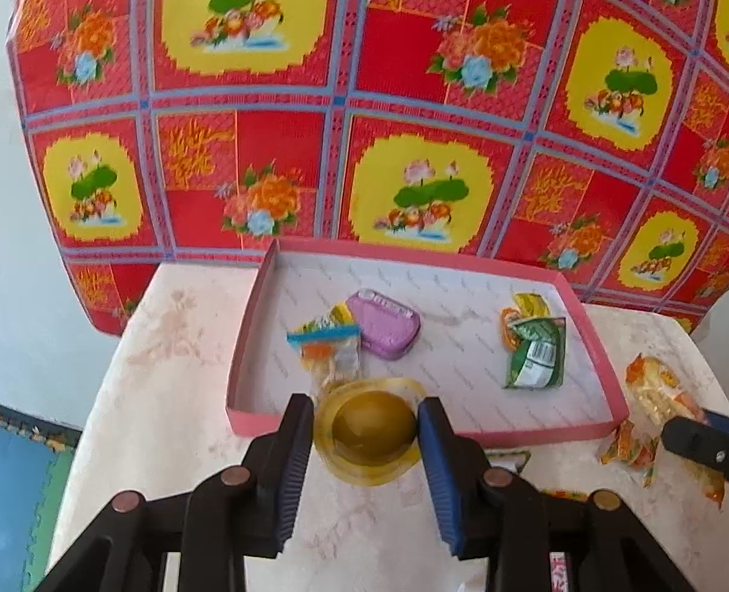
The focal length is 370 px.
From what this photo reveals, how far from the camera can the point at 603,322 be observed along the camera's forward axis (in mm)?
339

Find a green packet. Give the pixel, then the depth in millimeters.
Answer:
(537, 362), 246 millimeters

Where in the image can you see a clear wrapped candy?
(330, 348)

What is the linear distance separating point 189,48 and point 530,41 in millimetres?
235

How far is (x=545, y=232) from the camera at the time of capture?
1.017 feet

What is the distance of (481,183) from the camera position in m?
0.279

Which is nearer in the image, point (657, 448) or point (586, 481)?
point (586, 481)

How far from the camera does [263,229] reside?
0.301 meters

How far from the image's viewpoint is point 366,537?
0.170 metres

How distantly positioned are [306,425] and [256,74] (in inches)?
8.87

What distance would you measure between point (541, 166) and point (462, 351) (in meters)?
0.165

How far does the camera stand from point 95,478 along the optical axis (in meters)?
0.156

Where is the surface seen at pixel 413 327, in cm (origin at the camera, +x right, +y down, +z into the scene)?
(3.6, 2.3, 26.8)

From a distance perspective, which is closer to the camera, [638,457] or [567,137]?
[638,457]

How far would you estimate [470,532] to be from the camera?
63 millimetres

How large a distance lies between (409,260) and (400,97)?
14.3 cm

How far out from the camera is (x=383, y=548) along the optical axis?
166mm

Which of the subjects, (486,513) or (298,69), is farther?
(298,69)

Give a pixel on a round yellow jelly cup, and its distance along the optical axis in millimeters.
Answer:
(372, 430), 108 millimeters

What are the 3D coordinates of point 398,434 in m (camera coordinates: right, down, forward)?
(0.011, 0.043, 0.109)

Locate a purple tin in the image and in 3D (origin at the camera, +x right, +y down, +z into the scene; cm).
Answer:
(382, 324), at (1.3, 2.0, 26.5)
